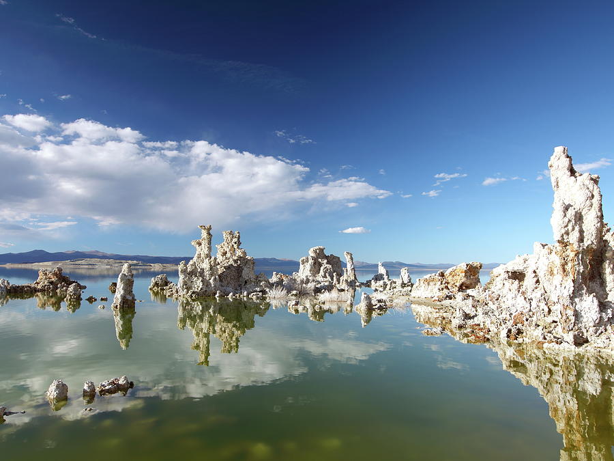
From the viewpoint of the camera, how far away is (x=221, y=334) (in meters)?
21.9

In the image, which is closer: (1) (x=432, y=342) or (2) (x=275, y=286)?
(1) (x=432, y=342)

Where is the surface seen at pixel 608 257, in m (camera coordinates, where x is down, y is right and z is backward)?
(1.60, 17.69, -18.97)

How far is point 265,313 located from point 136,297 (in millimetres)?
20810

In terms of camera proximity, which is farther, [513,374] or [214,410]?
[513,374]

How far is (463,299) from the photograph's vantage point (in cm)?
3225

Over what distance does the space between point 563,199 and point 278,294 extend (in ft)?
111

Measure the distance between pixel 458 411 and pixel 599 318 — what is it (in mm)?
12712

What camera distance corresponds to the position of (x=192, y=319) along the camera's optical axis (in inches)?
1065

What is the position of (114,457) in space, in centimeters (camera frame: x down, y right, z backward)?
(552, -466, -784)

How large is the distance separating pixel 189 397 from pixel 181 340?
9.31 meters

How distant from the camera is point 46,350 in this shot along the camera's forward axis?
17094 mm

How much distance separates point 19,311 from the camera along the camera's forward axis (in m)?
29.0

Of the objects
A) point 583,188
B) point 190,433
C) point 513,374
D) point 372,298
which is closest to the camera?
point 190,433

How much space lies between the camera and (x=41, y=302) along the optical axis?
115ft

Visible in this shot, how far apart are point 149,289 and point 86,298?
574 inches

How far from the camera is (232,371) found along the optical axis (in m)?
14.5

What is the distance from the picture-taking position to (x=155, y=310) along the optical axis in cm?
3184

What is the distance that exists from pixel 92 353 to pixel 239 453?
12762 mm

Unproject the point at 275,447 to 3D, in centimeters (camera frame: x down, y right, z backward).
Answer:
(569, -81, -847)

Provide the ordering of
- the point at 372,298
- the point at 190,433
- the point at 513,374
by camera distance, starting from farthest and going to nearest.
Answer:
the point at 372,298 → the point at 513,374 → the point at 190,433

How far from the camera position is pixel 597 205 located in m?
19.0

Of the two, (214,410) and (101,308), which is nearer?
(214,410)
